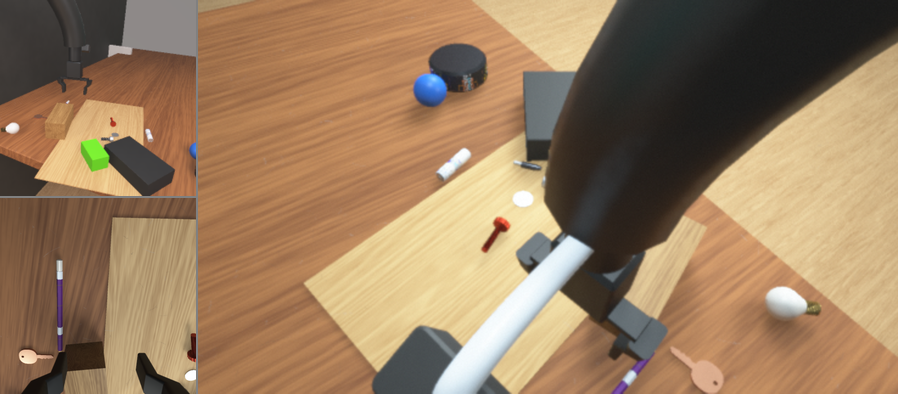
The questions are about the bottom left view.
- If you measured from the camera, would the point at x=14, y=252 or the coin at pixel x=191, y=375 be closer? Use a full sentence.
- The nearer to the camera, of the point at x=14, y=252 and the coin at pixel x=191, y=375, is the point at x=14, y=252.
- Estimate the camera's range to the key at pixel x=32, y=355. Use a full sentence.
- The camera sees the key at pixel x=32, y=355 at a depth of 234 mm.
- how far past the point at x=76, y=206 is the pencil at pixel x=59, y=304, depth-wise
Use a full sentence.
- From the viewpoint, the pencil at pixel x=59, y=304 is farther than the point at x=76, y=206 by approximately 32 mm.
